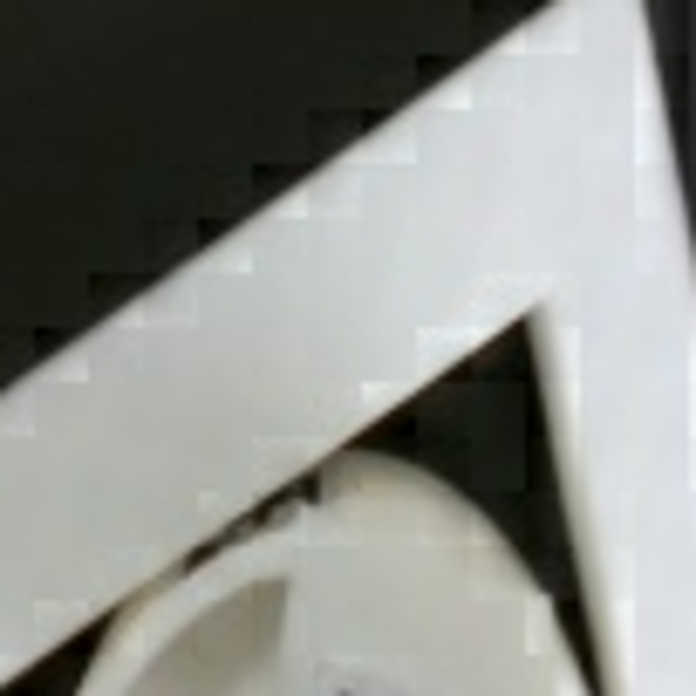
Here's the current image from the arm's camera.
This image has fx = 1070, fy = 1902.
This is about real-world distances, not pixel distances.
The segment joining pixel (310, 235) and pixel (174, 64) has a length of 3.9 centimeters.
Along the camera's viewing axis, pixel (78, 378) is 14.6 centimeters out.
Of pixel (174, 64) and pixel (133, 651), the one sitting further away is pixel (174, 64).
Pixel (242, 112) and pixel (562, 98) differ in depth, and the closer of them is pixel (562, 98).
Measured in 3D, the distance from pixel (133, 651) to pixel (242, 112) is 5.2 centimeters.
